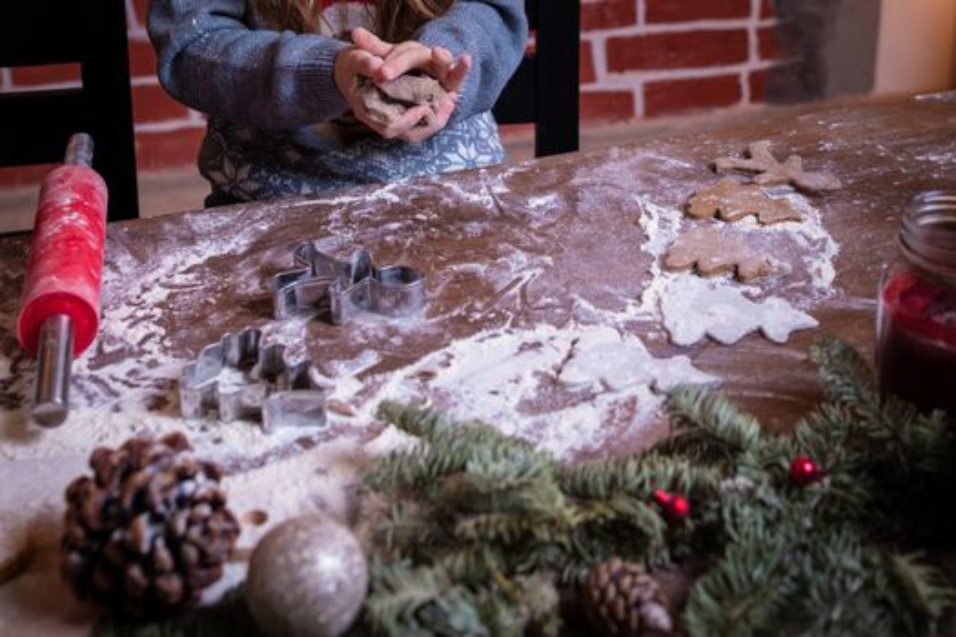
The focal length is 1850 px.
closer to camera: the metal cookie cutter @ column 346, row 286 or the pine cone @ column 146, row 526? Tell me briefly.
Closer: the pine cone
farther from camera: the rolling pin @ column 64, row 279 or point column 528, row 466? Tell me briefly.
The rolling pin @ column 64, row 279 is the farther one.
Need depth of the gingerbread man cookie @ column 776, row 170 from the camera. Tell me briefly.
Maybe 59.6 inches.
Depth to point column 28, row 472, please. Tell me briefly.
About 44.5 inches.
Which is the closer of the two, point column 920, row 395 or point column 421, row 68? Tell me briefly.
Point column 920, row 395 is nearer the lens.
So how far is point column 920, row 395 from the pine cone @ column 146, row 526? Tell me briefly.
approx 18.3 inches
